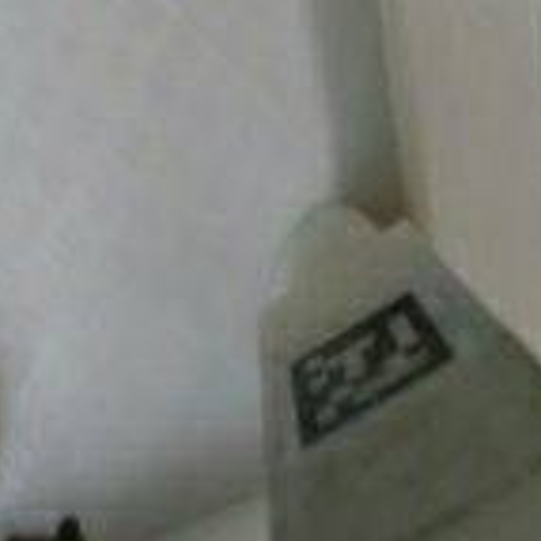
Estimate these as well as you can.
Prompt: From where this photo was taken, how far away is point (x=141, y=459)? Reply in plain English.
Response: Point (x=141, y=459) sits 15 centimeters from the camera.

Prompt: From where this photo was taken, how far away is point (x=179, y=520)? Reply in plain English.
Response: Point (x=179, y=520) sits 15 centimeters from the camera.

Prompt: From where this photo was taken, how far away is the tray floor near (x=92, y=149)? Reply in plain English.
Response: The tray floor near (x=92, y=149) sits 14 centimeters from the camera.

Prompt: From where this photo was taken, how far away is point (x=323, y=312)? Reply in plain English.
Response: Point (x=323, y=312) sits 10 centimeters from the camera.

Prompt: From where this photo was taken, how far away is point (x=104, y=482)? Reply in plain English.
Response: Point (x=104, y=482) sits 15 centimeters from the camera.

